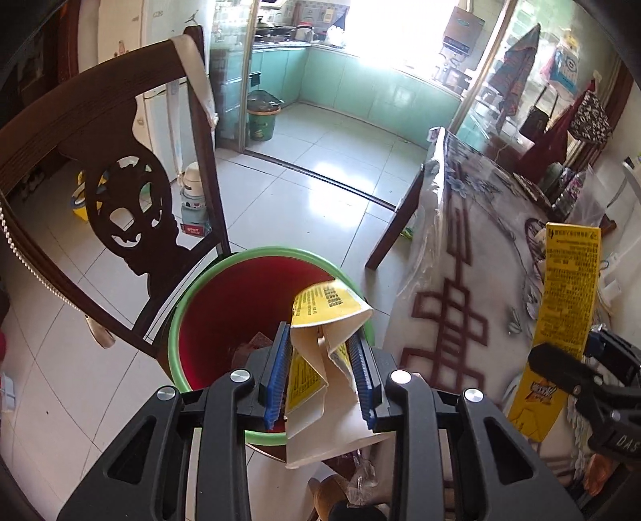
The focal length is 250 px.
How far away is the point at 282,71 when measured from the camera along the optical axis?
1724mm

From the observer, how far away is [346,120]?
89.39 inches

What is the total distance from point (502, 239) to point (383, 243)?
730 mm

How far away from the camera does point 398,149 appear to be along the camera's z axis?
6.913 feet

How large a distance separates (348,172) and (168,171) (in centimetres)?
121.9

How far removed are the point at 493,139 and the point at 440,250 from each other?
1.173 meters

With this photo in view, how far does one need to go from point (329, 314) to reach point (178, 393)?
0.250ft

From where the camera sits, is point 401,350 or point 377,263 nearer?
point 401,350

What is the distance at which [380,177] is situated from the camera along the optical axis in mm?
1717

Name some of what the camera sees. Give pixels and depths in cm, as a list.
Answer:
- dark carved wooden chair (120,192): 27.0 cm
- patterned table (465,281): 26.8 cm
- yellow medicine box (327,305): 12.9 cm
- green kitchen bin (263,120): 154.8 cm

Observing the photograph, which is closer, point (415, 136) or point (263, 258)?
point (263, 258)

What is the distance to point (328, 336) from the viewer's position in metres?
0.109

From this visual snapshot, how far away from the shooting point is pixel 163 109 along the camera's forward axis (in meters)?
0.897

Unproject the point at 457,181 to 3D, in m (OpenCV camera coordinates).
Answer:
(0.275, -0.178, 0.420)

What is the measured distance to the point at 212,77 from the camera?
3.793 ft

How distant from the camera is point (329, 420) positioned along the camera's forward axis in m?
0.094

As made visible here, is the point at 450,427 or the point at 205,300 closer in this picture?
the point at 450,427

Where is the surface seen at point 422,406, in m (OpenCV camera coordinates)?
(0.031, 0.042, 0.062)
